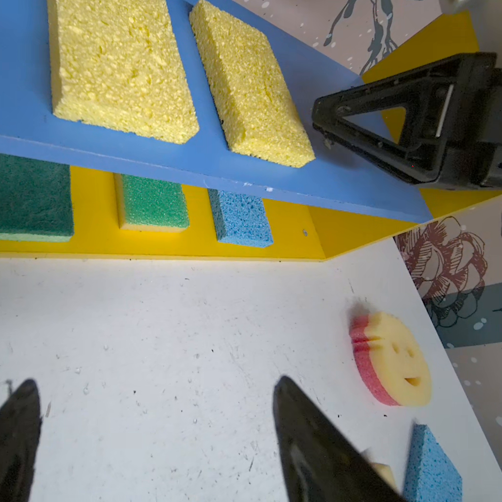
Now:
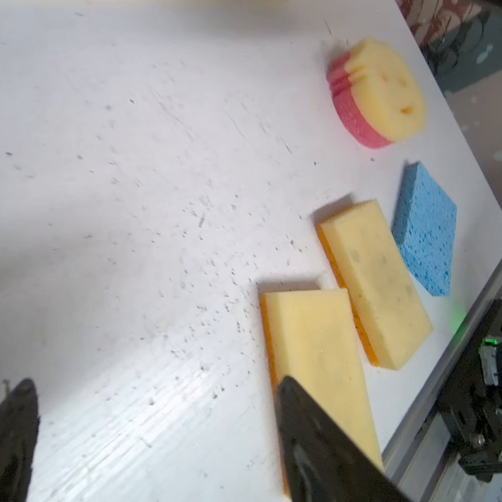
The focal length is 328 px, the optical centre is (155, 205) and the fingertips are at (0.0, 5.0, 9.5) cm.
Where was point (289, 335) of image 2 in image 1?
out of view
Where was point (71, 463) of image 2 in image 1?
out of view
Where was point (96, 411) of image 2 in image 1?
out of view
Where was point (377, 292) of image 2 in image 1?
out of view
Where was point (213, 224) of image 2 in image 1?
[259, 469]
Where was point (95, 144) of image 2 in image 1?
[186, 387]
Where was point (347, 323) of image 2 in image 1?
out of view
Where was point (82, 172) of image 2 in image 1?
[176, 411]
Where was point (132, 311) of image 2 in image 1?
out of view
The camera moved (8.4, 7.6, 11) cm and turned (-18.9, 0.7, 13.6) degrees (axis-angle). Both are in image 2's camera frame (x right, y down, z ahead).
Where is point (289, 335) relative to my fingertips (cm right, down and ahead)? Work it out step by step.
Match in image 1: out of view, so can't triangulate
Depth by eye ≈ 21.3 cm
Right of the camera ≈ 8.7 cm
Down from the camera ≈ 7.9 cm
Offset = (right, down, depth) - fingertips = (8.7, 7.9, 21.3) - (0.0, 5.0, 9.5) = (8.7, 2.9, 11.8) cm
Between the fingers? no
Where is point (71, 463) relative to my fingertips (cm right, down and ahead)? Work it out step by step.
Match in image 1: out of view, so can't triangulate
Depth by eye ≈ 15.8 cm
Right of the camera ≈ -4.0 cm
Down from the camera ≈ 11.7 cm
Offset = (right, down, depth) - fingertips = (-4.0, 11.7, 15.8) - (0.0, 5.0, 9.5) = (-4.0, 6.7, 6.3) cm
Between the fingers? no
